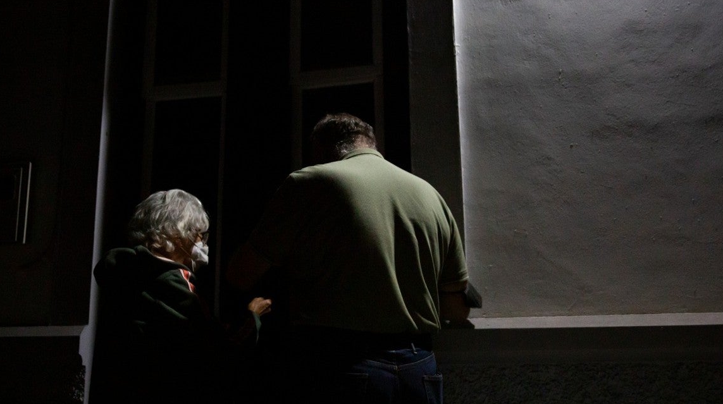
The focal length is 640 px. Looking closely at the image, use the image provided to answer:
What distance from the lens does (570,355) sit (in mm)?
2596

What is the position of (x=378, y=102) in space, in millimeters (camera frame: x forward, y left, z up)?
(3157, -84, 491)

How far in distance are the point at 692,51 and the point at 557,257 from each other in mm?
1122

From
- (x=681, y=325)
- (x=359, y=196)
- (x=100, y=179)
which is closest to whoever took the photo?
(x=359, y=196)

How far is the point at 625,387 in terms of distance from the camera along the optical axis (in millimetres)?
2569

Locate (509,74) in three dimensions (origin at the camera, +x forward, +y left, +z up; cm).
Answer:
(297, -68, 59)

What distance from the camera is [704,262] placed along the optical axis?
2.73 meters

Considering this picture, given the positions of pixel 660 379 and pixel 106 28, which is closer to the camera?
pixel 660 379

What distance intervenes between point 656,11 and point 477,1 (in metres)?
0.81

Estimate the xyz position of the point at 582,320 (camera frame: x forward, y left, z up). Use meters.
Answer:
(2.66, -0.91, -0.49)

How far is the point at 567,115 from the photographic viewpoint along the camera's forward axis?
2.91 m

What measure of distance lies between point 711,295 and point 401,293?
1.45 metres

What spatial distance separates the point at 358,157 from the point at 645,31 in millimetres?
1598

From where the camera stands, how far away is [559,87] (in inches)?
116

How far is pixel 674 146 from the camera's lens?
2.83 meters

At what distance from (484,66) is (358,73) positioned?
628 mm

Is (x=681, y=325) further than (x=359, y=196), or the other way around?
(x=681, y=325)

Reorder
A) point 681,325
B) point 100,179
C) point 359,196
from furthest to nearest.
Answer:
point 100,179 > point 681,325 > point 359,196

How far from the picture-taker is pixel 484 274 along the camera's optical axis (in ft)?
9.22

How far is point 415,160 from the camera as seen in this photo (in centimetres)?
291

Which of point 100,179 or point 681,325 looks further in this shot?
point 100,179

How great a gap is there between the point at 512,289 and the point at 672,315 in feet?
2.11

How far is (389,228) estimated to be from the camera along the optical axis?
6.95 feet
